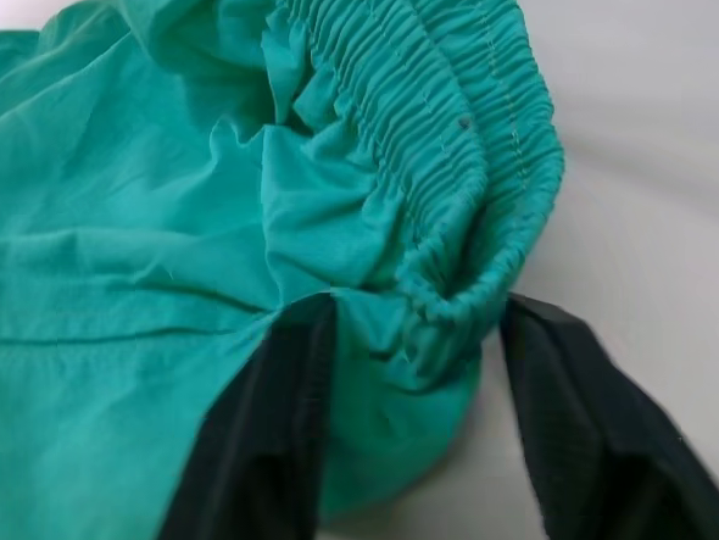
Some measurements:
**Question:** Determine whether pixel (461,227) is located at a distance greater than 6 cm from the camera. (Y/N)
**Answer:** Y.

**Question:** Measure the straight-line distance from pixel (278,176) to pixel (50,309). Tell me briefly.
**Answer:** About 6.9 cm.

**Question:** In this image, which is closer: pixel (53,159) or pixel (278,176)? Tell me briefly.
**Answer:** Should be pixel (278,176).

